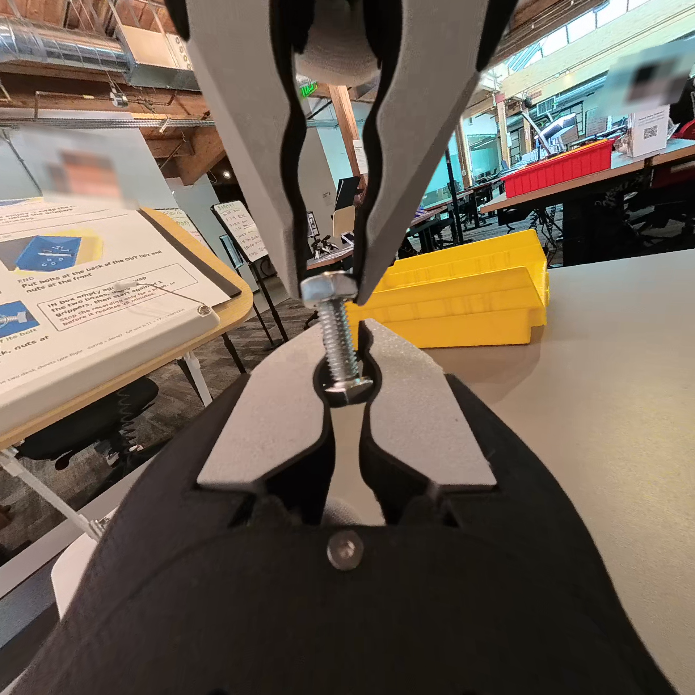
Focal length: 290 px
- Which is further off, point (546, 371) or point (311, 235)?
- Point (311, 235)
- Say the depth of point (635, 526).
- 6.6 inches
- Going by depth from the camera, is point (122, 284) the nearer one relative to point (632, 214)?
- Yes
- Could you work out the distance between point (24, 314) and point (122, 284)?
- 2.9 inches
